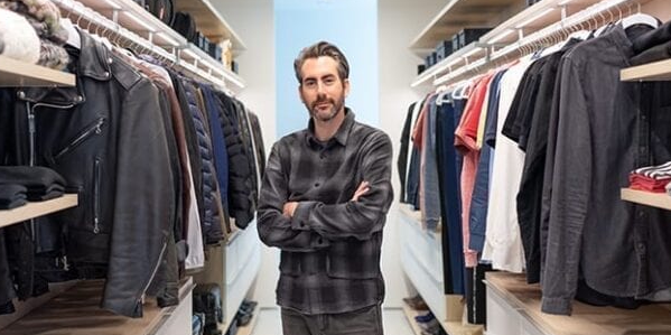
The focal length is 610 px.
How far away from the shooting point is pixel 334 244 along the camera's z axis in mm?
1972

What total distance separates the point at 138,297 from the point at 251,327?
3207 mm

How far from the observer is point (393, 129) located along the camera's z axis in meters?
5.43

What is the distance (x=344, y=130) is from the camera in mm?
2035

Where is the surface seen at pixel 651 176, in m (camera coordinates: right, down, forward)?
(0.73, 0.02, 1.41)

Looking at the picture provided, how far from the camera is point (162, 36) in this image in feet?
8.97

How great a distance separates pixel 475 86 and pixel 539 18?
0.40 metres

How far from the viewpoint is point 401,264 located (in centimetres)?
539

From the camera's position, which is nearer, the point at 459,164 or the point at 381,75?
the point at 459,164

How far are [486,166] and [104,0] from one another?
1.53 m

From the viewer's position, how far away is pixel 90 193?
1.59 metres

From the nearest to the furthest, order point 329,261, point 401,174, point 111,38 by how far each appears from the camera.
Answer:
point 329,261, point 111,38, point 401,174

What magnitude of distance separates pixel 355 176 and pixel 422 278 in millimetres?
2351

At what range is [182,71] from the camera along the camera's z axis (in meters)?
3.30

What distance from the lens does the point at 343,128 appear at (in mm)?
2039

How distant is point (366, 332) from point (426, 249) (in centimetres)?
207

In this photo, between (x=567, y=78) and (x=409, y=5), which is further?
(x=409, y=5)

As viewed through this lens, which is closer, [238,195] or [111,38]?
[111,38]

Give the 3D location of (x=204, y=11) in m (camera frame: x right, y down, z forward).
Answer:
(-0.89, -1.06, 4.13)

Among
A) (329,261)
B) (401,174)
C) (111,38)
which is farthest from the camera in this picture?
(401,174)

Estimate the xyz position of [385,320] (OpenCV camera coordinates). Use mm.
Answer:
(421, 1280, 5076)

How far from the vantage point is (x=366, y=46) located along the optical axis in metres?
5.90

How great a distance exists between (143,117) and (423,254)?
110 inches
